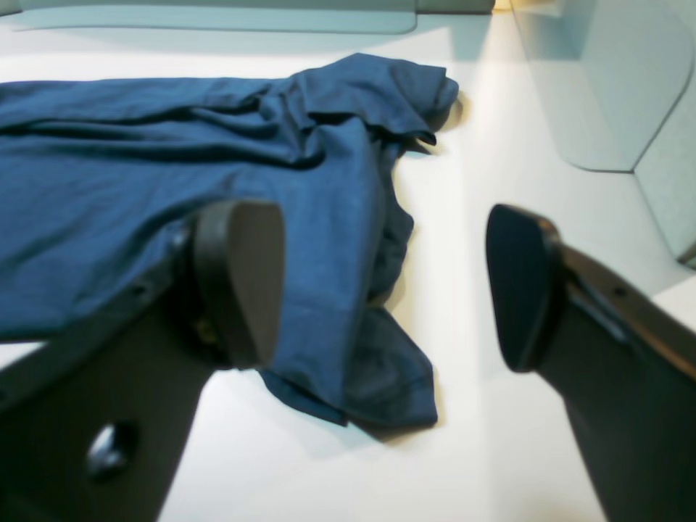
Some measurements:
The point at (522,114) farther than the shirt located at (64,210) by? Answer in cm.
~7.2 centimetres
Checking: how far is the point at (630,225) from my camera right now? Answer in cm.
~29.8 centimetres
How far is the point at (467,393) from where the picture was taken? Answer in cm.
~22.5 centimetres
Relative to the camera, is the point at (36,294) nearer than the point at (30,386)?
No
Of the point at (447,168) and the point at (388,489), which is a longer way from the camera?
The point at (447,168)
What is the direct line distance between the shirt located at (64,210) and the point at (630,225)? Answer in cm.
~44.3 centimetres
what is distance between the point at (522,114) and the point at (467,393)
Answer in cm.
~30.7 centimetres
